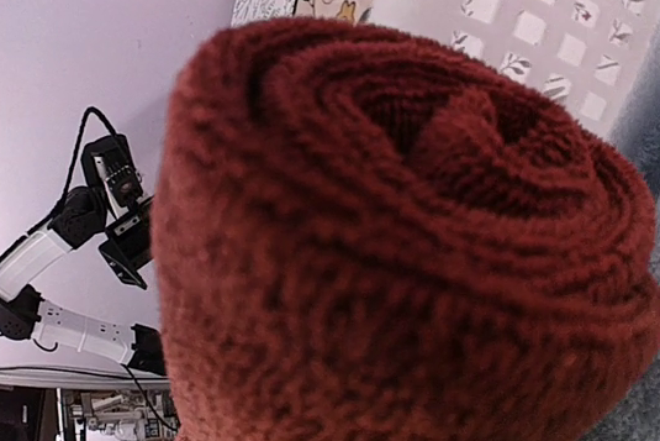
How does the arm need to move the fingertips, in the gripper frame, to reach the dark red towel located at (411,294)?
0.007 m right, then 0.062 m up, then 0.032 m back
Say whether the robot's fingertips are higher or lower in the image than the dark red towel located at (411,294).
lower
